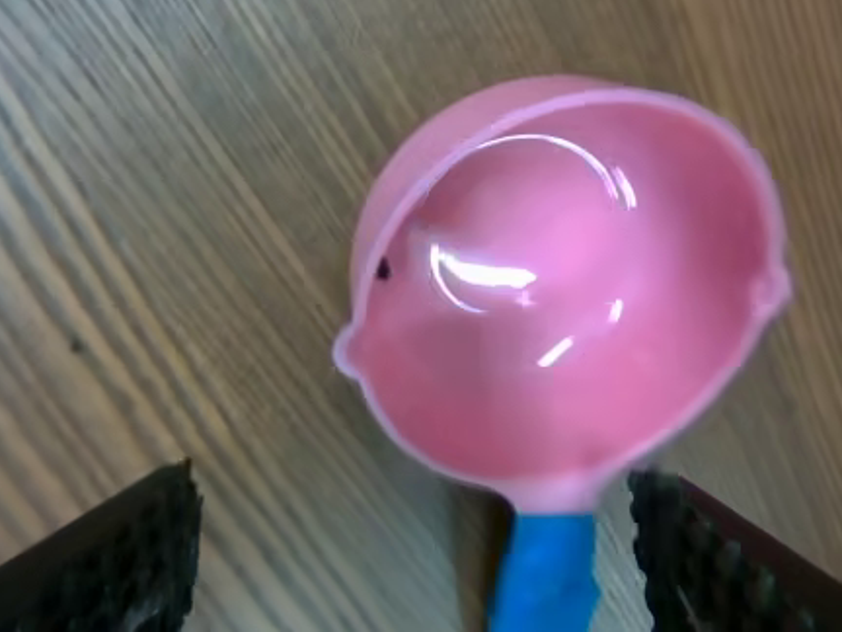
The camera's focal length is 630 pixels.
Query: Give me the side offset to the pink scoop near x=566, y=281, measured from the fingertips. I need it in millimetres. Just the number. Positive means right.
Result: 29
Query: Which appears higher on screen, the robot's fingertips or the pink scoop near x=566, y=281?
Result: the pink scoop near x=566, y=281
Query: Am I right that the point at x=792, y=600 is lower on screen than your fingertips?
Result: yes
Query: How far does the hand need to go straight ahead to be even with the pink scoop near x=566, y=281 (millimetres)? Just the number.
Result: 48
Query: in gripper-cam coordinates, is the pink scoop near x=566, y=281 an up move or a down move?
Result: up
